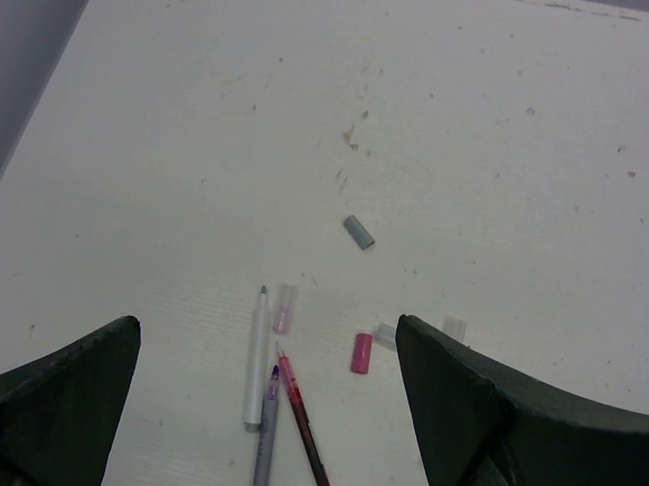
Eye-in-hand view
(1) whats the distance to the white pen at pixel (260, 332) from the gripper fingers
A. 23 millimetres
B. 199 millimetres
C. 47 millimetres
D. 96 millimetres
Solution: B
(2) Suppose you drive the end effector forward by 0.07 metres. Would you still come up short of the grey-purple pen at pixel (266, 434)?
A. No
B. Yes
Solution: A
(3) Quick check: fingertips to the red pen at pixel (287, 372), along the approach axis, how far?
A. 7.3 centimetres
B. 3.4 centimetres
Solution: A
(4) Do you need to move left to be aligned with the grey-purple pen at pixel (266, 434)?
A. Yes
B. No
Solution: A
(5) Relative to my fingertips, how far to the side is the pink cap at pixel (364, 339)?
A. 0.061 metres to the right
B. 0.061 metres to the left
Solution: A
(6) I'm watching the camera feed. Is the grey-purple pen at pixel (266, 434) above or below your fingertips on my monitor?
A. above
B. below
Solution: B
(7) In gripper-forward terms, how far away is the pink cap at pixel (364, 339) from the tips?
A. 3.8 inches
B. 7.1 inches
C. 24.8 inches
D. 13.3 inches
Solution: A
